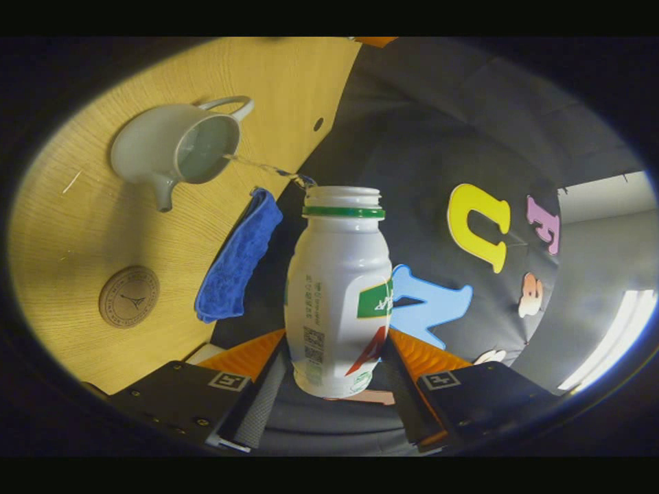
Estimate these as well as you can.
The distance from the camera to point (479, 236) exceeds that to the bottle seen at (338, 289) by 0.406 m.
Between point (387, 276) and point (443, 328), the one more in the foreground is point (387, 276).
Of point (355, 206) and point (271, 251), the lower depth value goes to point (355, 206).
Of point (323, 246) and point (366, 125), the shallower in depth is point (323, 246).
A string stretched from point (355, 206) to the bottle seen at (338, 289) would measure 0.042 m.
